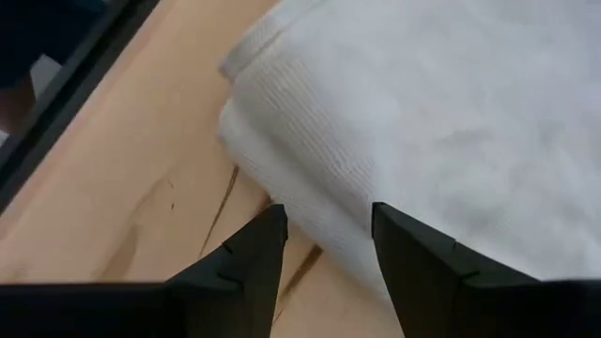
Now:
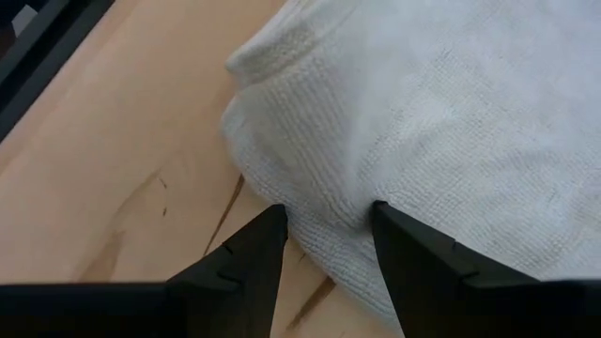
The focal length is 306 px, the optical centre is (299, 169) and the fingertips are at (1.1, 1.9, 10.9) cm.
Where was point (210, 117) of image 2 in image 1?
[208, 125]
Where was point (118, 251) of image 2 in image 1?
[137, 240]
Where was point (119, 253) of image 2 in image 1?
[138, 241]
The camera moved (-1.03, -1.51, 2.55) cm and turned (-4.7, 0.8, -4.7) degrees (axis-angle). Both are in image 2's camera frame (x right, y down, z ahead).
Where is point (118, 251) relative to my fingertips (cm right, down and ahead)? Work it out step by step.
Same point in image 1: (137, 240)
Lens distortion: small
Corrected for the turn = (137, 240) rotated by (4.7, -0.8, 4.7) degrees = (130, 201)
Parallax in y = 201 - 251 = -50 px
Pixels from centre = 201 - 169 = 32 px
Depth = (focal length · move down - pixels from centre · move ahead) / parallax = (306 · (-1.51) - 32 · 2.55) / (-50) = (-462.06 - 81.6) / (-50) = -543.66 / (-50) = 10.9 cm
Right of the camera = (x - centre x) · depth / focal length = (118 - 299) · 10.9 / 306 = -6.4 cm
Down from the camera = (y - centre y) · depth / focal length = (251 - 169) · 10.9 / 306 = 2.9 cm
Offset = (right, down, depth) - fingertips = (-6.4, 2.9, 10.9) - (1.1, 1.9, 10.9) = (-7.5, 1.0, 0.0) cm
Would the fingertips close on that exact spot? no
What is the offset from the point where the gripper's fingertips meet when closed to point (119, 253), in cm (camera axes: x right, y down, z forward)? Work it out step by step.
Same point in image 1: (138, 241)
Lens distortion: small
Corrected for the turn = (138, 241) rotated by (4.7, -0.8, 4.7) degrees = (130, 202)
Parallax in y = 202 - 253 = -51 px
Pixels from centre = 202 - 169 = 33 px
Depth = (focal length · move down - pixels from centre · move ahead) / parallax = (306 · (-1.51) - 33 · 2.55) / (-51) = (-462.06 - 84.15) / (-51) = -546.21 / (-51) = 10.7 cm
Right of the camera = (x - centre x) · depth / focal length = (119 - 299) · 10.7 / 306 = -6.3 cm
Down from the camera = (y - centre y) · depth / focal length = (253 - 169) · 10.7 / 306 = 2.9 cm
Offset = (right, down, depth) - fingertips = (-6.3, 2.9, 10.7) - (1.1, 1.9, 10.9) = (-7.4, 1.0, -0.2) cm
Would the fingertips close on that exact spot? no
